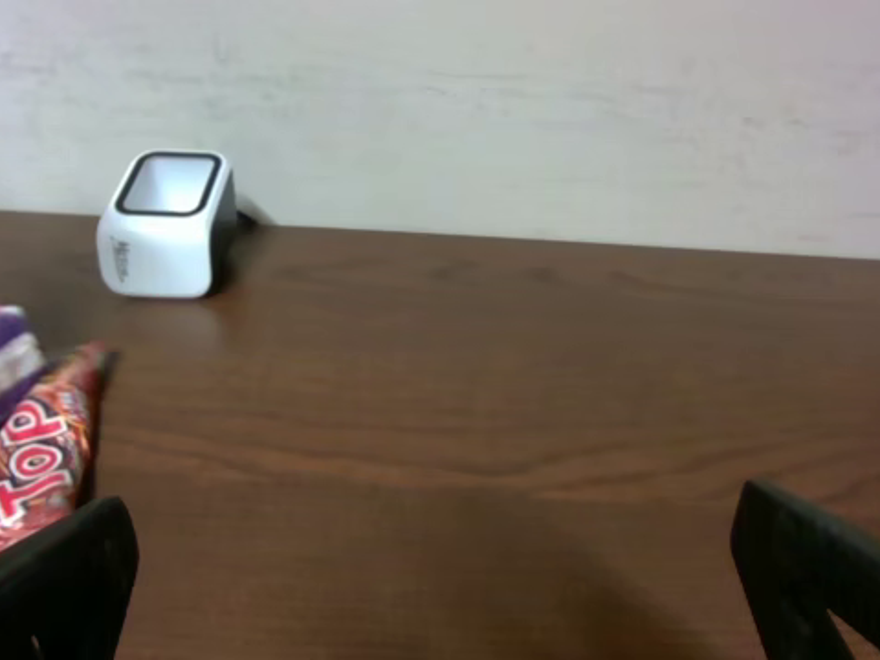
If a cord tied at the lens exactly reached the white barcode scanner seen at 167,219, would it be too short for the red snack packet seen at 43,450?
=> no
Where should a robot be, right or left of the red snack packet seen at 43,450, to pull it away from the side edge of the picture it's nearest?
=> right
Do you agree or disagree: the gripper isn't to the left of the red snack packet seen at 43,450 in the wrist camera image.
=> agree
